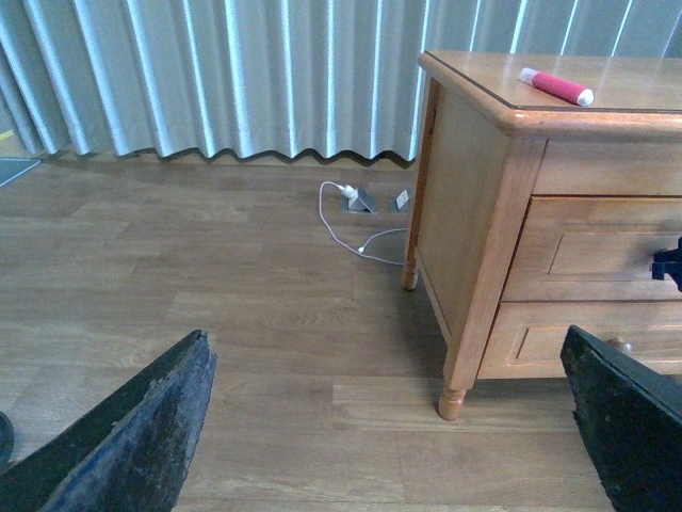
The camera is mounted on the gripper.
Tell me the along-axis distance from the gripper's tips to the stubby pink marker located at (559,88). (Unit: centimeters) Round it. 39
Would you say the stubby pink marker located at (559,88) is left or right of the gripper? right
